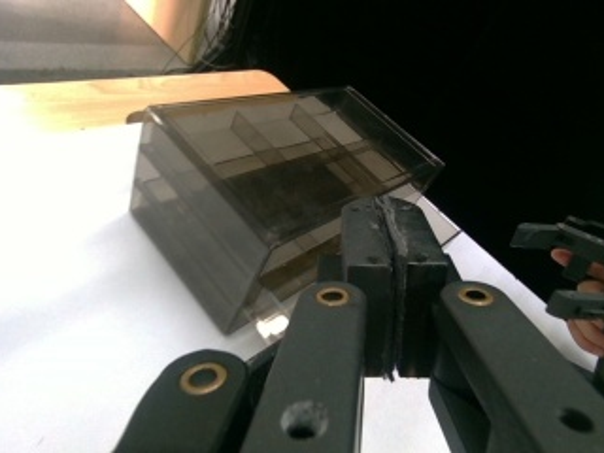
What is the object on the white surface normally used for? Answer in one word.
Storage
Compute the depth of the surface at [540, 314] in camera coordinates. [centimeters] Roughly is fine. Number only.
46
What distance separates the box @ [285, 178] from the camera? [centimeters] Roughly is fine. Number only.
28
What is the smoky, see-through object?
It is a tinted plastic box with compartments.
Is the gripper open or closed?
The gripper is closed, with its two jaws pressed together.
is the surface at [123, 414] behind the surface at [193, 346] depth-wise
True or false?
False
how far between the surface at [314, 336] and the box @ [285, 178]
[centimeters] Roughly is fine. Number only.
22
